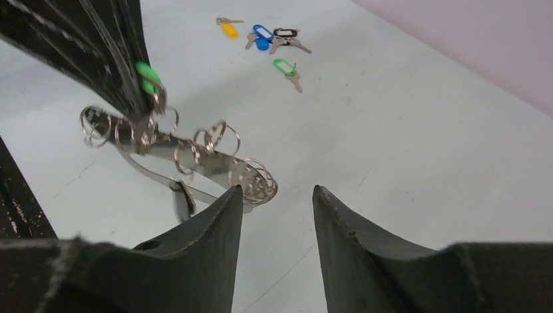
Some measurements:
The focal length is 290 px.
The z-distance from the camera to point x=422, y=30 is 59.6 centimeters.
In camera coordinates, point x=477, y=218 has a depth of 37.0 centimeters.
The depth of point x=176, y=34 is 52.3 centimeters.
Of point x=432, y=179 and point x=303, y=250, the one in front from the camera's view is point x=303, y=250.
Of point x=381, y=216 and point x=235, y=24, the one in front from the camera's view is point x=381, y=216.
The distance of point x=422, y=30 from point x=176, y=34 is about 49.6 centimeters.
